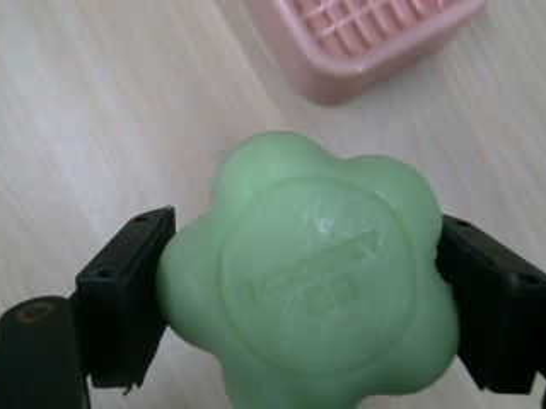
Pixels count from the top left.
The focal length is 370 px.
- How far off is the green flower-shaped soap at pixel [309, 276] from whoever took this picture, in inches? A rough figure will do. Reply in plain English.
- The green flower-shaped soap at pixel [309, 276] sits about 3 inches away.
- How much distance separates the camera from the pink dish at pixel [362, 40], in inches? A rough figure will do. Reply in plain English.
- Roughly 6 inches.
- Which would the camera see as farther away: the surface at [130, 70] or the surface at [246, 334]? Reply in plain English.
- That would be the surface at [130, 70].
